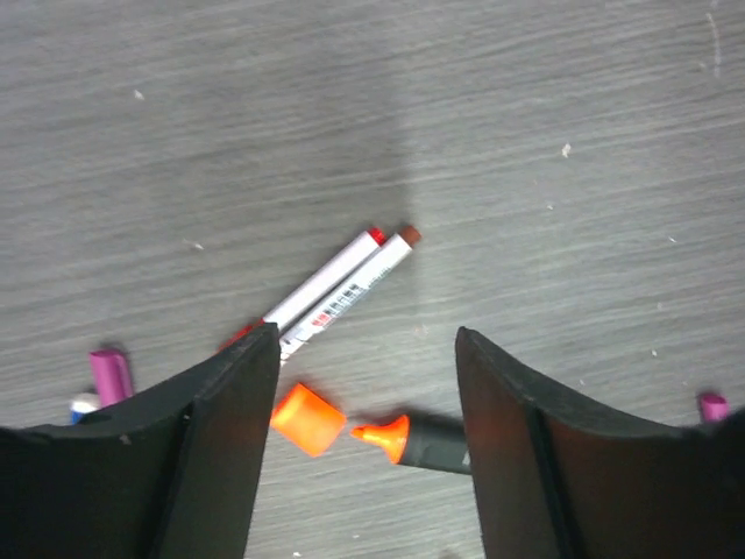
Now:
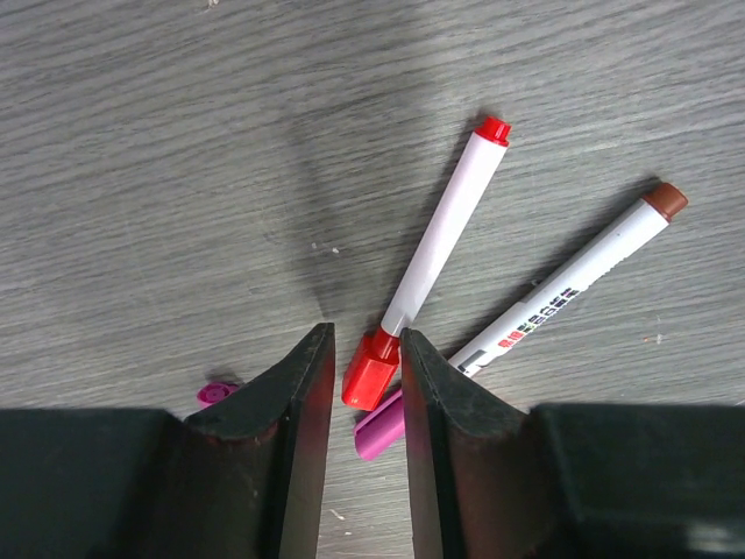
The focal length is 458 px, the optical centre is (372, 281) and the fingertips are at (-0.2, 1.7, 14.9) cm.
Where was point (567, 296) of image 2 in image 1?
[353, 290]
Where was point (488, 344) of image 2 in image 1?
[305, 323]
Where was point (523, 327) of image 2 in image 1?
[327, 311]
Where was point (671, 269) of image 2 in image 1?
[420, 274]
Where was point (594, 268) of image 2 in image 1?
[368, 271]
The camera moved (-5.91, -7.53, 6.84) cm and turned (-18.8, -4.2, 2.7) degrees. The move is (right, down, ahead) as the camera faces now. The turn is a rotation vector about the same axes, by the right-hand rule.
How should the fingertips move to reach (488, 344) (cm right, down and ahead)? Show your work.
Same point in image 1: (305, 323)
Lens distortion: small
Without the rotation = (305, 323) rotated by (18.8, 4.2, -2.7) degrees = (337, 173)
Disparity in y = 173 - 344 = -171 px
Pixels from centre = 173 - 281 = -108 px
Depth = (focal length × move down - pixels from centre × move ahead) / disparity = (458 × (-7.53) - (-108) × 6.84) / (-171) = (-3448.74 - (-738.72)) / (-171) = -2710.02 / (-171) = 15.8 cm
Right of the camera = (x - centre x) × depth / focal length = (488 - 372) × 15.8 / 458 = 4.0 cm
Down from the camera = (y - centre y) × depth / focal length = (344 - 281) × 15.8 / 458 = 2.2 cm
From the fingertips = (right, down, depth) - fingertips = (4.0, 2.2, 15.8) - (-0.2, 1.7, 14.9) = (4.2, 0.5, 0.9) cm
Between the fingers? maybe
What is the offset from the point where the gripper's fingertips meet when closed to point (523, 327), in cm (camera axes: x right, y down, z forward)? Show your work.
Same point in image 1: (327, 311)
Lens distortion: small
Without the rotation = (327, 311) rotated by (18.8, 4.2, -2.7) degrees = (358, 159)
Disparity in y = 159 - 327 = -168 px
Pixels from centre = 159 - 281 = -122 px
Depth = (focal length × move down - pixels from centre × move ahead) / disparity = (458 × (-7.53) - (-122) × 6.84) / (-168) = (-3448.74 - (-834.48)) / (-168) = -2614.26 / (-168) = 15.6 cm
Right of the camera = (x - centre x) × depth / focal length = (523 - 372) × 15.6 / 458 = 5.1 cm
Down from the camera = (y - centre y) × depth / focal length = (327 - 281) × 15.6 / 458 = 1.6 cm
From the fingertips = (right, down, depth) - fingertips = (5.1, 1.6, 15.6) - (-0.2, 1.7, 14.9) = (5.3, -0.1, 0.7) cm
Between the fingers? no
